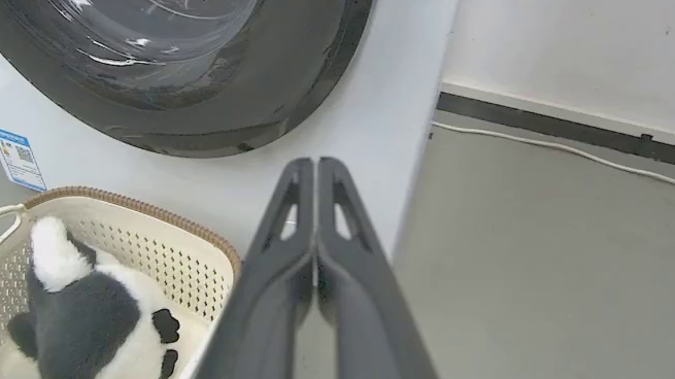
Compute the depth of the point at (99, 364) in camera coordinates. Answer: Approximately 51.1 cm.
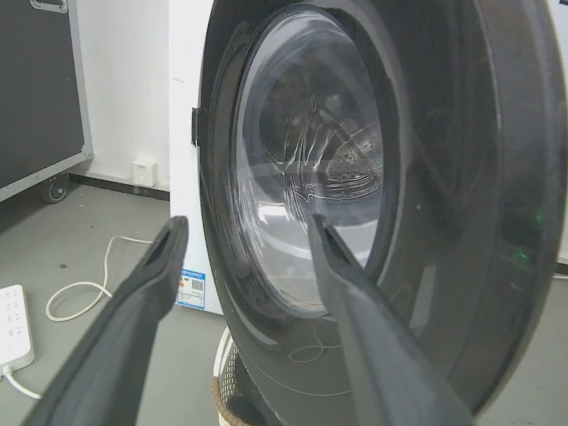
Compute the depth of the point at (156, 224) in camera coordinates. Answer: Approximately 103.6 cm.
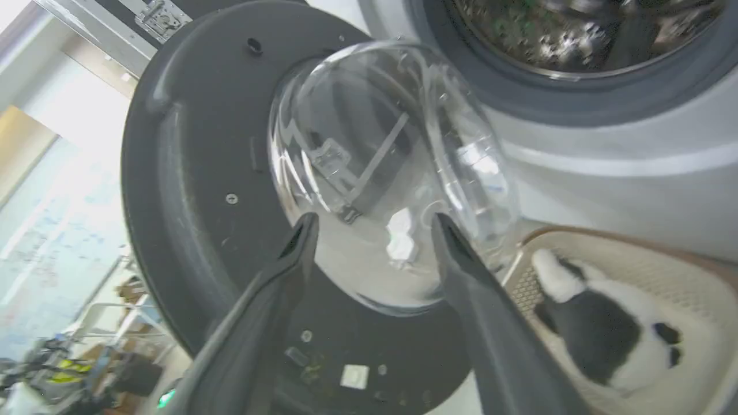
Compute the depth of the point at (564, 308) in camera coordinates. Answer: Approximately 32.3 cm.
